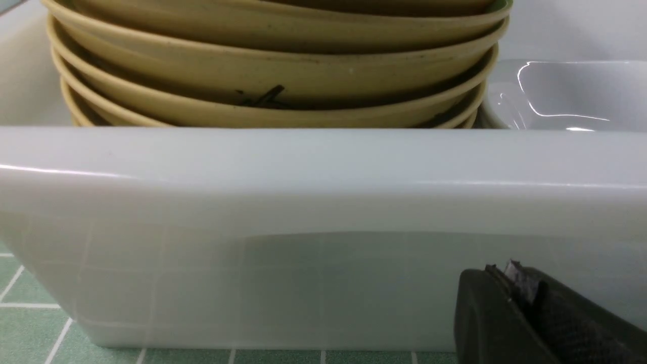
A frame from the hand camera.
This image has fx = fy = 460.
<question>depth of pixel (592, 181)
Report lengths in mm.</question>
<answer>134 millimeters</answer>
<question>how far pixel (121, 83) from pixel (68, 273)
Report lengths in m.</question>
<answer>0.082 meters</answer>
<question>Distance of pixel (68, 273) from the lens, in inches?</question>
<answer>7.4 inches</answer>
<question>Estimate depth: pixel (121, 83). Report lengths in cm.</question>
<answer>16.4 centimeters</answer>
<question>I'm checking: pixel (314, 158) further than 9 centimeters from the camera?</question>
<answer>Yes</answer>
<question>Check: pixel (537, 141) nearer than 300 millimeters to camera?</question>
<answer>Yes</answer>
